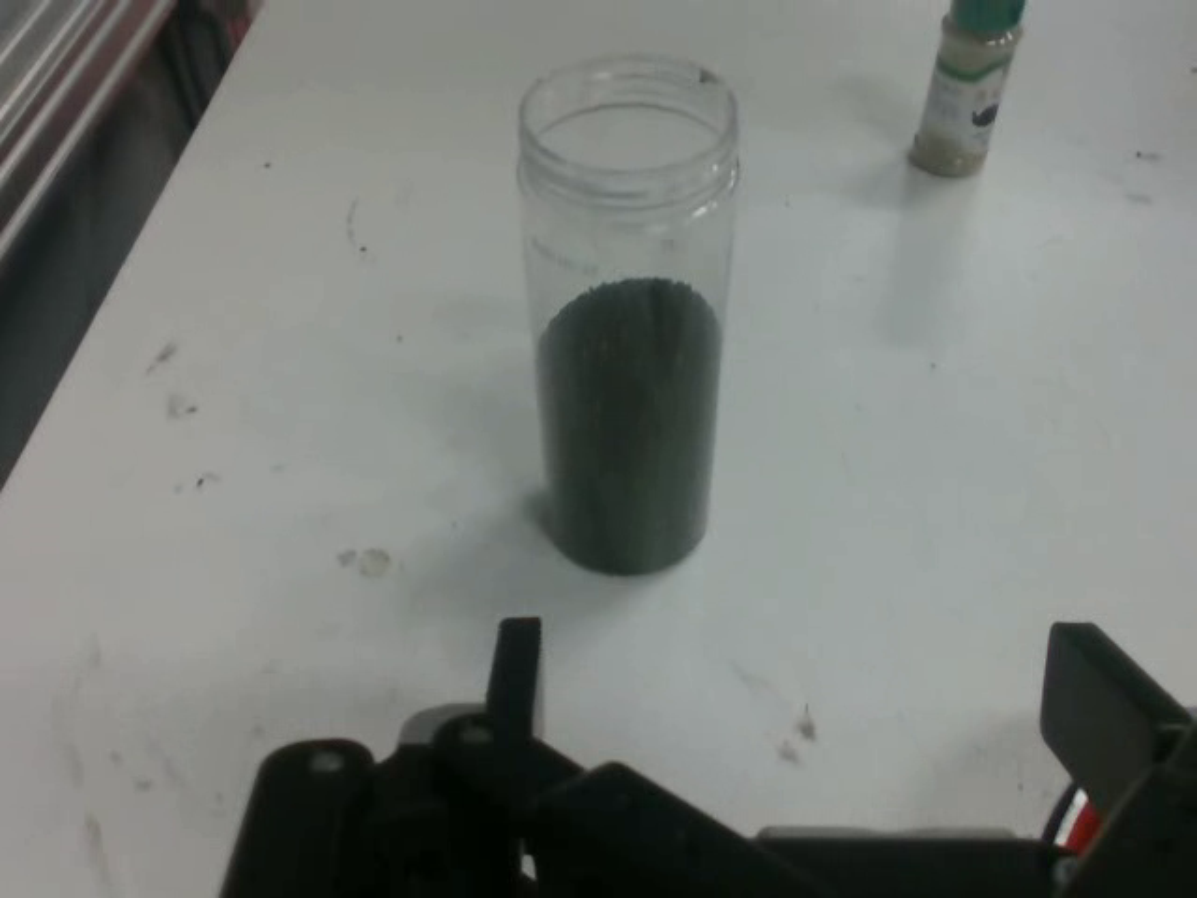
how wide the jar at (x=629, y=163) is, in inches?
The jar at (x=629, y=163): about 2 inches.
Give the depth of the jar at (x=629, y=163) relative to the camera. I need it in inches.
The camera is 13 inches from the jar at (x=629, y=163).
